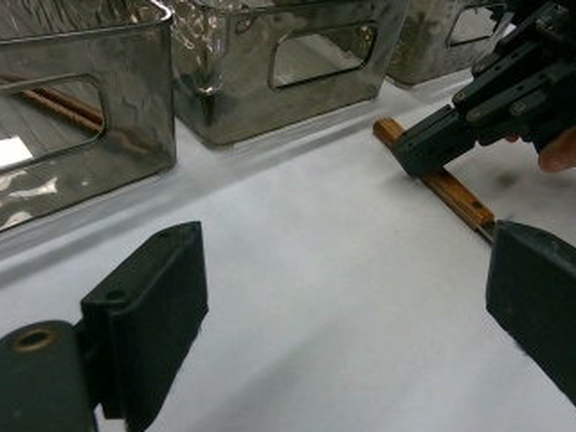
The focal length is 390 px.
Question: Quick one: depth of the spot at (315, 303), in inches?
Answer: Approximately 6.5 in.

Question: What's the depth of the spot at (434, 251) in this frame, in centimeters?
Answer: Approximately 19.7 cm.

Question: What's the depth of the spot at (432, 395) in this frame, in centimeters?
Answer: Approximately 14.5 cm.

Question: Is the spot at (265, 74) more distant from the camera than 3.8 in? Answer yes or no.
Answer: Yes.

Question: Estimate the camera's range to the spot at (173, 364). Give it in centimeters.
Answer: Approximately 8.1 cm.

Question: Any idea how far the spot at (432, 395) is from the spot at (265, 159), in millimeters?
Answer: Approximately 148 mm.

